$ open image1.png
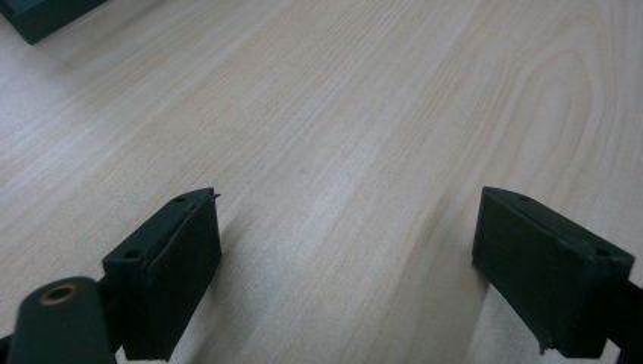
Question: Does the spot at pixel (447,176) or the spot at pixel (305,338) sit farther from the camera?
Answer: Given the spot at pixel (447,176) and the spot at pixel (305,338), the farther one from the lens is the spot at pixel (447,176).

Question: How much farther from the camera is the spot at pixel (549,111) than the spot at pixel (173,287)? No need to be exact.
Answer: The difference in camera distance, the spot at pixel (549,111) minus the spot at pixel (173,287), is 7 centimetres.

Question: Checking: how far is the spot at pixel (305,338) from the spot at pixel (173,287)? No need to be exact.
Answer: A straight line from the spot at pixel (305,338) to the spot at pixel (173,287) would be 4 centimetres long.

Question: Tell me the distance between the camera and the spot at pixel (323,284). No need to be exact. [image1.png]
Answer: Measured from the camera, the spot at pixel (323,284) is 10 centimetres away.

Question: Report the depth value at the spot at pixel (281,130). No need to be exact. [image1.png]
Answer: The depth of the spot at pixel (281,130) is 13 centimetres.

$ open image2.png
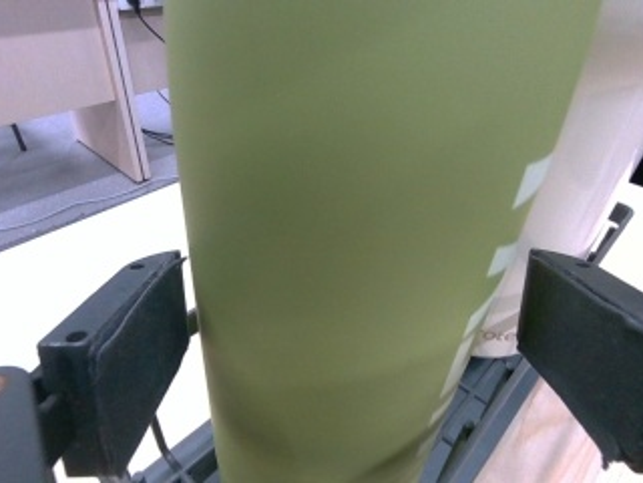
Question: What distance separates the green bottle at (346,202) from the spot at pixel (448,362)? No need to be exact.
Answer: The segment joining the green bottle at (346,202) and the spot at pixel (448,362) has a length of 4 centimetres.

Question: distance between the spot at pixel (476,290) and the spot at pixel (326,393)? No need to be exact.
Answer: The distance of the spot at pixel (476,290) from the spot at pixel (326,393) is about 3 centimetres.

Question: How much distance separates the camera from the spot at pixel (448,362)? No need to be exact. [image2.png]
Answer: Measured from the camera, the spot at pixel (448,362) is 7 centimetres away.

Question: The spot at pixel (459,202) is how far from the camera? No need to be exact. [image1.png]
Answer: From the look of it, the spot at pixel (459,202) is 11 centimetres from the camera.

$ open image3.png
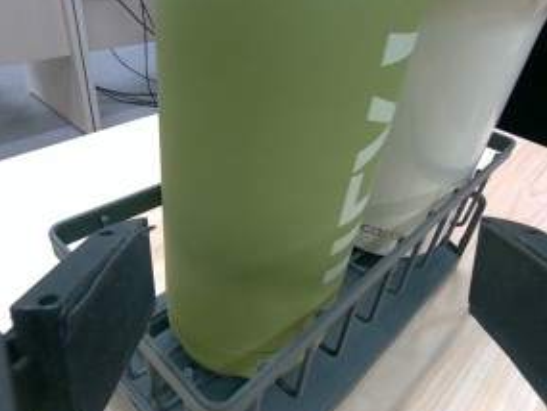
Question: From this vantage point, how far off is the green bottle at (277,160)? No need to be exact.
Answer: The depth at the green bottle at (277,160) is 10 centimetres.

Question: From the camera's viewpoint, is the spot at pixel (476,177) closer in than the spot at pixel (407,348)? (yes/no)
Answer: Yes

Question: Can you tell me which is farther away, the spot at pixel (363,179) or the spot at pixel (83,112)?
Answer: Between the spot at pixel (363,179) and the spot at pixel (83,112), the greater distance from the camera belongs to the spot at pixel (83,112).

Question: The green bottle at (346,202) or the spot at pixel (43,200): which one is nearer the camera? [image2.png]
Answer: Between the green bottle at (346,202) and the spot at pixel (43,200), the one closer to the camera is the green bottle at (346,202).

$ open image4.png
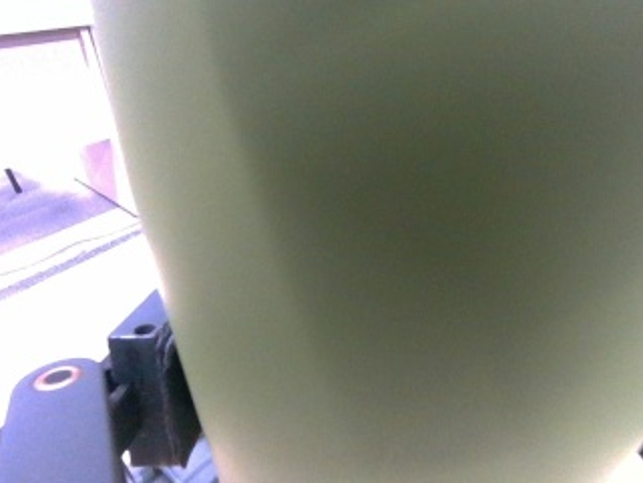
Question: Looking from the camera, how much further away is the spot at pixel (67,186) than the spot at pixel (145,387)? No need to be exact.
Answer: Taking the spot at pixel (145,387) as the reference, the spot at pixel (67,186) is farther away by 200 centimetres.

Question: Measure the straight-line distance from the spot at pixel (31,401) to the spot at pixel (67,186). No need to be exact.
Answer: The straight-line distance between the spot at pixel (31,401) and the spot at pixel (67,186) is 231 centimetres.

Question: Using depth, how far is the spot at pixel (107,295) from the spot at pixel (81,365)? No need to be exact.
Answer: A straight line from the spot at pixel (107,295) to the spot at pixel (81,365) would be 37 centimetres long.

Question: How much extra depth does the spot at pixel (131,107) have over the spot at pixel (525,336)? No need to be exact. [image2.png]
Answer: From the camera, the spot at pixel (131,107) is more distant than the spot at pixel (525,336) by 152 centimetres.

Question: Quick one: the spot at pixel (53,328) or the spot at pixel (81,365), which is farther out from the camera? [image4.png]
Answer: Seen from the camera, of the spot at pixel (81,365) and the spot at pixel (53,328) the further one is the spot at pixel (53,328).

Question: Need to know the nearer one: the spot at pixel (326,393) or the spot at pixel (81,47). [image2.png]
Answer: Between the spot at pixel (326,393) and the spot at pixel (81,47), the lens is nearest to the spot at pixel (326,393).

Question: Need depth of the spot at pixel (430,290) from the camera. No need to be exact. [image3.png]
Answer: The depth at the spot at pixel (430,290) is 26 centimetres.

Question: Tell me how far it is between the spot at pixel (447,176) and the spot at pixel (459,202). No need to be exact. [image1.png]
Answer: distance from the spot at pixel (447,176) to the spot at pixel (459,202) is roughly 1 centimetre

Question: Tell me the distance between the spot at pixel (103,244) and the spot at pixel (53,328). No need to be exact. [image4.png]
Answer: As the crow flies, the spot at pixel (103,244) to the spot at pixel (53,328) is 145 centimetres.

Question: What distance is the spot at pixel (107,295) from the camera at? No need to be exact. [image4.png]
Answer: Seen from the camera, the spot at pixel (107,295) lies at a depth of 40 centimetres.

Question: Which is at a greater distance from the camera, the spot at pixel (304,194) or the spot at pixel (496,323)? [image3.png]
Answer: Comparing how far the spot at pixel (304,194) and the spot at pixel (496,323) are from the camera, the farther is the spot at pixel (304,194).

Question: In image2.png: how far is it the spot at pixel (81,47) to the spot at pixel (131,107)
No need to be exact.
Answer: Measured point to point, the spot at pixel (81,47) and the spot at pixel (131,107) are 25 centimetres apart.

